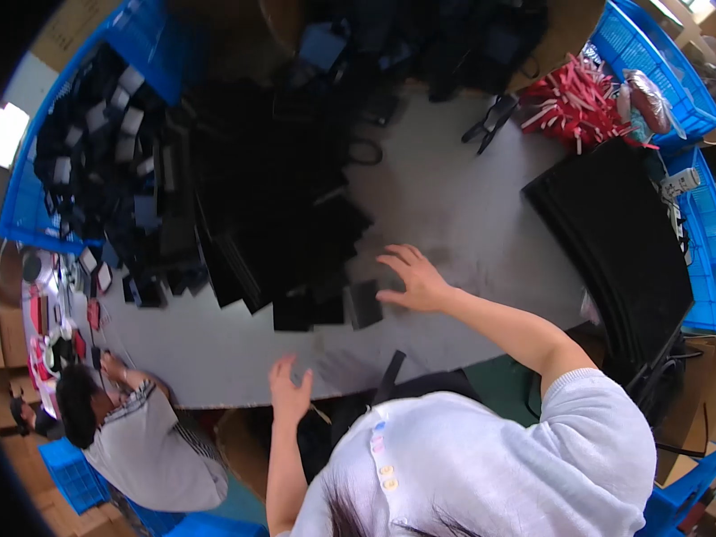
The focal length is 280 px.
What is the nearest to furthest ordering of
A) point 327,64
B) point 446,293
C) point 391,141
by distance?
point 446,293, point 327,64, point 391,141

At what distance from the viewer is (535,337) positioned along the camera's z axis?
32.2cm

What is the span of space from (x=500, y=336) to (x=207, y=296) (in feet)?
2.20

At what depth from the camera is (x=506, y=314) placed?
373 mm

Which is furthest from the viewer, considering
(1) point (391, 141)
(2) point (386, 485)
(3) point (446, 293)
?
(1) point (391, 141)

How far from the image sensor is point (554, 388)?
0.744 feet

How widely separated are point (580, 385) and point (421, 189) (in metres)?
0.54

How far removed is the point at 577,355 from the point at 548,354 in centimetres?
4.9

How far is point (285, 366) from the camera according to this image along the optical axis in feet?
1.56

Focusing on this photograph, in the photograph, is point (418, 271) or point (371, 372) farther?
point (371, 372)

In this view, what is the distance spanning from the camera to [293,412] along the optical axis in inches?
16.10

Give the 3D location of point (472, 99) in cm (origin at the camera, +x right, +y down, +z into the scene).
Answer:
(29.3, -46.3, 60.1)

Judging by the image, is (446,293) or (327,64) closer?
(446,293)

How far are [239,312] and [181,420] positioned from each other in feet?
2.07

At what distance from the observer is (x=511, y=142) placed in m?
0.60

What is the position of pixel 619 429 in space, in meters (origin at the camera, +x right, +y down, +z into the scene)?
(0.192, 0.123, 0.109)

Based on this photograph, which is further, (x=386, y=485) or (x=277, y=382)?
(x=277, y=382)

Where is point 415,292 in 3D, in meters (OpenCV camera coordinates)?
(0.094, 0.039, 0.446)

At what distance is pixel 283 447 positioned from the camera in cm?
37.4

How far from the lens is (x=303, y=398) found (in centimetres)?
43.0

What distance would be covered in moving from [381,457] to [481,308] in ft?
0.89

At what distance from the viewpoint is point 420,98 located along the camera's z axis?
627 mm

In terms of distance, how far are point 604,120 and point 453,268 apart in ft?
2.04
